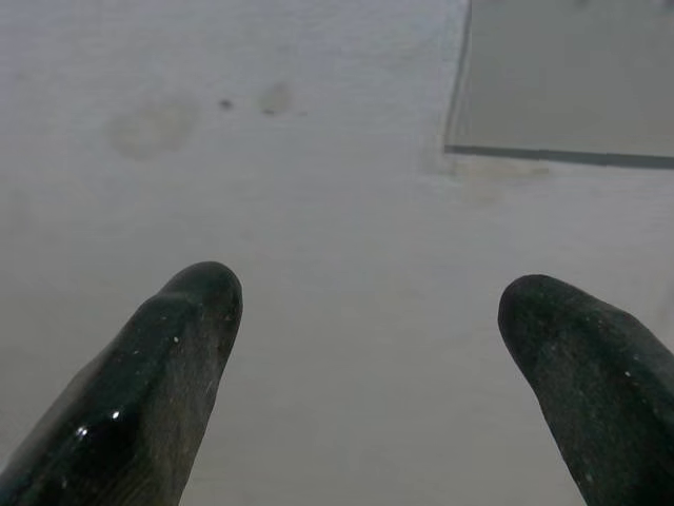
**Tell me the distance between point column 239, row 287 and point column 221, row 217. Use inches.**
11.4in

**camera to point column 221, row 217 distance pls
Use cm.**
37.8cm

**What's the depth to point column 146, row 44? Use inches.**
12.6in

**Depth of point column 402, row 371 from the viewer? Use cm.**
46.0cm

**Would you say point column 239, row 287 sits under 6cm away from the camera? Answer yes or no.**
no

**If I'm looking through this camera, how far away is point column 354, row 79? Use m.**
0.338m

